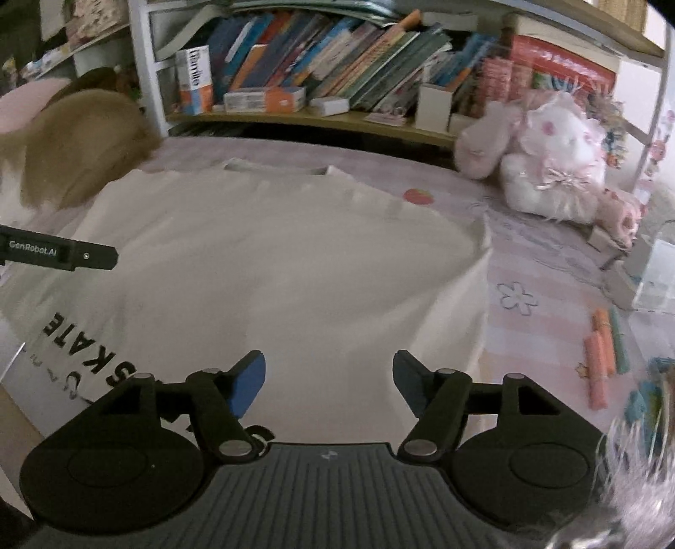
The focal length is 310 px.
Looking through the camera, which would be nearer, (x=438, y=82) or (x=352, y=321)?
(x=352, y=321)

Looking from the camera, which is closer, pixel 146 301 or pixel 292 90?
pixel 146 301

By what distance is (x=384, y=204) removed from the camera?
32.6cm

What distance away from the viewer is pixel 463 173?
0.408 metres

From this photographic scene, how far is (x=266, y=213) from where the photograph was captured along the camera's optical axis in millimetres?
329

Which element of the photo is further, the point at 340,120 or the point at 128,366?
the point at 340,120

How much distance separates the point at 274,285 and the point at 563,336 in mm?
261

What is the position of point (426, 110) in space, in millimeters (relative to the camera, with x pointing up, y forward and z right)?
(264, 419, 151)

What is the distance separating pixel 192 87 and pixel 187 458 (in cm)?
63.7

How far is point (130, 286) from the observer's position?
0.837ft

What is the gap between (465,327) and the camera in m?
0.225

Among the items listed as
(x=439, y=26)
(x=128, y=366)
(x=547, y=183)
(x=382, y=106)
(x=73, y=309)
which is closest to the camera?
(x=128, y=366)

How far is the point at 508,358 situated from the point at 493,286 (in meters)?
0.079

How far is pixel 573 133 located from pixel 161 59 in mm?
738

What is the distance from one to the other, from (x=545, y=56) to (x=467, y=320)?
1.515ft

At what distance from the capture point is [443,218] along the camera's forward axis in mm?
313

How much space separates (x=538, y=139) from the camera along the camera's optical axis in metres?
0.297

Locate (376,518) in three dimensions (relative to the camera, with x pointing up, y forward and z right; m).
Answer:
(-0.036, 0.038, 0.007)

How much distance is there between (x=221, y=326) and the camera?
0.229 meters

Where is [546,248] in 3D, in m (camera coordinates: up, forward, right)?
(0.040, 0.307, 0.258)

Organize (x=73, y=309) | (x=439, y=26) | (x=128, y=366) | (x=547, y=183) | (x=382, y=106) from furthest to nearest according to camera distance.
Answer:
1. (x=382, y=106)
2. (x=439, y=26)
3. (x=547, y=183)
4. (x=73, y=309)
5. (x=128, y=366)

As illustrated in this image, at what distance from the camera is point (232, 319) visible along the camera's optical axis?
23.4 cm

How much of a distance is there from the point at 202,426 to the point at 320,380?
0.142m
